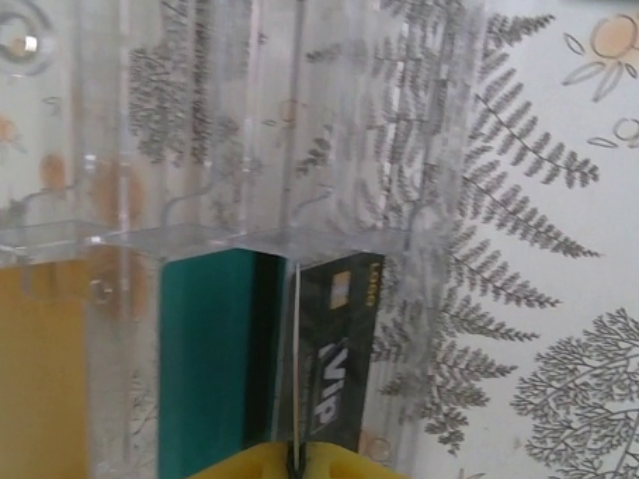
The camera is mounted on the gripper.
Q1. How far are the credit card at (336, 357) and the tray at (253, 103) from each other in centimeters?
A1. 9.6cm

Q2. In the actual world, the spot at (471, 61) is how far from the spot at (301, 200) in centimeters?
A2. 7.1cm

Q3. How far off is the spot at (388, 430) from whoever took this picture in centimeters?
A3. 20.1cm

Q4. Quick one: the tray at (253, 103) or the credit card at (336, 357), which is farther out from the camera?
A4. the tray

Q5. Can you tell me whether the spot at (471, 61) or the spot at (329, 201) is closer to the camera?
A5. the spot at (471, 61)

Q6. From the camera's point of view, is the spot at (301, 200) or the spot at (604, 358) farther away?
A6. the spot at (301, 200)

